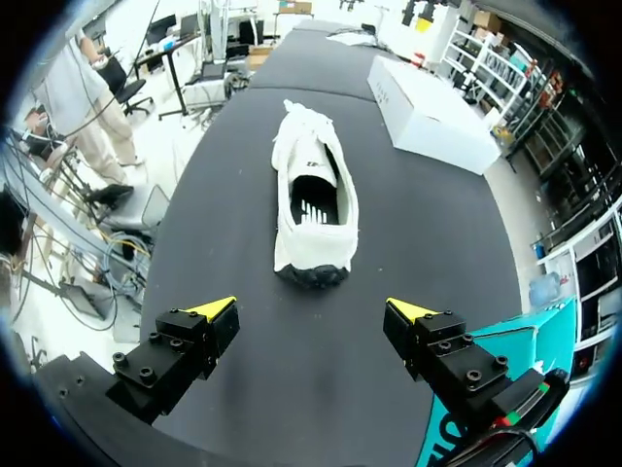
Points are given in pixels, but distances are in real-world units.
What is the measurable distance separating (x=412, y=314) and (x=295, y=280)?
0.565 ft

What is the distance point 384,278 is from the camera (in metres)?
0.256

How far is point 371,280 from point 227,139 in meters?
0.347

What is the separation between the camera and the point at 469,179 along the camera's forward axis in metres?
0.383

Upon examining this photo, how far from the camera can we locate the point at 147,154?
4.169ft

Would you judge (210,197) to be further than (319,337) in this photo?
Yes

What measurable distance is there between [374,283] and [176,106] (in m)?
2.507

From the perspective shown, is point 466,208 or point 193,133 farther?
point 193,133

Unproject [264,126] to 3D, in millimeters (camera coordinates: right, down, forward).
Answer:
(-95, -203, 365)

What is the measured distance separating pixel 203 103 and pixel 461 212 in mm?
2033

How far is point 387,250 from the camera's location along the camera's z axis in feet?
0.902

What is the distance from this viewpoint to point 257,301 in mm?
227

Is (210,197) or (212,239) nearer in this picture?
(212,239)

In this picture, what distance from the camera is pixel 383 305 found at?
240 mm

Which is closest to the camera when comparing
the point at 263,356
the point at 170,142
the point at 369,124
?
the point at 263,356

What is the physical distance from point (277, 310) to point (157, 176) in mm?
1549

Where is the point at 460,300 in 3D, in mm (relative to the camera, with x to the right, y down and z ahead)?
(232, 111, 250)

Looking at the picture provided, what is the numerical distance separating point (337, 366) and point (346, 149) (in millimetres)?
347

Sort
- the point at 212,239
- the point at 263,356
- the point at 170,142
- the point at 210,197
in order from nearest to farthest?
the point at 263,356
the point at 212,239
the point at 210,197
the point at 170,142

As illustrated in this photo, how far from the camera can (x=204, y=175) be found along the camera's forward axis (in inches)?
11.79

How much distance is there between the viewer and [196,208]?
272mm

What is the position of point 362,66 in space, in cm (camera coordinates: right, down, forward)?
(20.1, -65.4, 61.9)

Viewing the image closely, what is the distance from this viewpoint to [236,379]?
18.0 centimetres
